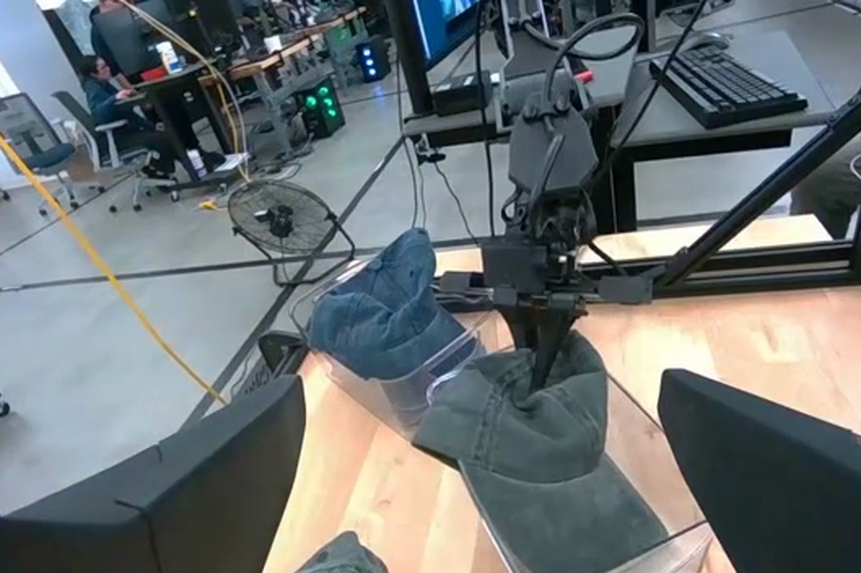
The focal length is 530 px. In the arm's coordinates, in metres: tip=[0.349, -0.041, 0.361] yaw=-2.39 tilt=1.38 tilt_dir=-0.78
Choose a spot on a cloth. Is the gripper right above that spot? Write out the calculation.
Cloth: at (573, 521)
Going straight down, the gripper lands: below the image
Gap right in the image ≈ 0.040 m
Gap up in the image ≈ 0.156 m
Image right, in the arm's axes = (cos(yaw), sin(yaw)) = (cos(-2.39), sin(-2.39)) = (-0.731, -0.683)
Image up, in the arm's axes = (-sin(yaw), cos(yaw)) = (0.683, -0.731)
Move = gap right × image right + gap up × image up = 0.040 × (-0.731, -0.683) + 0.156 × (0.683, -0.731) = (0.077, -0.141) m
Goal = tip + move = (0.349, -0.041) + (0.077, -0.141) = (0.426, -0.182) m
Distance to move = √(0.077² + (-0.141)²) = 0.161 m
Lined up (within 0.02 m)? 0.161 ≥ 0.02, so no
